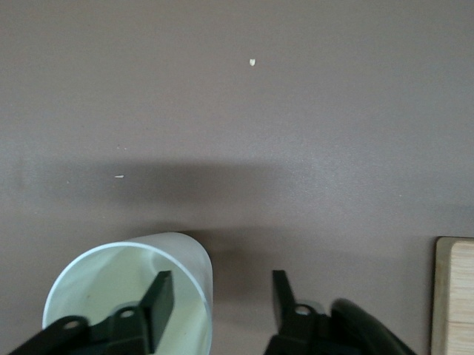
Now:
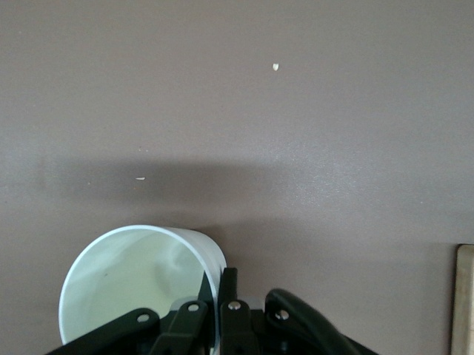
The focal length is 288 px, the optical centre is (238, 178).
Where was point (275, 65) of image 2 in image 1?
[252, 61]
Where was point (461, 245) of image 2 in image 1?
[439, 238]
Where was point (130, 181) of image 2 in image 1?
[109, 179]
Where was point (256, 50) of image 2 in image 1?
[233, 46]
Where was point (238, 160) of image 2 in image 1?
[217, 157]
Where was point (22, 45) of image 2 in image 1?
out of view
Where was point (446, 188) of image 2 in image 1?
[425, 180]
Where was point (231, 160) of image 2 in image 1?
[209, 157]
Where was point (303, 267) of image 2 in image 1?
[283, 262]
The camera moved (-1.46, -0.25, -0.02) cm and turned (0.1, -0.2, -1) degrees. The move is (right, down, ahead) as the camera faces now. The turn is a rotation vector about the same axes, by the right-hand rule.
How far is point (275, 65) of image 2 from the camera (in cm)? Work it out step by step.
In image 1: (252, 61)
Lens distortion: small
Corrected for the turn = (252, 61) rotated by (-0.1, 0.2, 1) degrees = (255, 62)
Shift in x = 255 - 275 = -20 px
Pixels from centre = 255 - 238 = 17 px
Depth = (focal length × move right - pixels from centre × move ahead) / shift = (288 × (-1.46) - 17 × (-0.02)) / (-20) = (-420.48 - (-0.34)) / (-20) = -420.14 / (-20) = 21.0 cm
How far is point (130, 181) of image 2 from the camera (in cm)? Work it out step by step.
In image 1: (109, 179)
Lens distortion: small
Corrected for the turn = (109, 179) rotated by (-0.1, 0.2, 1) degrees = (110, 177)
Shift in x = 110 - 130 = -20 px
Pixels from centre = 110 - 238 = -128 px
Depth = (focal length × move right - pixels from centre × move ahead) / shift = (288 × (-1.46) - (-128) × (-0.02)) / (-20) = (-420.48 - 2.56) / (-20) = -423.04 / (-20) = 21.2 cm
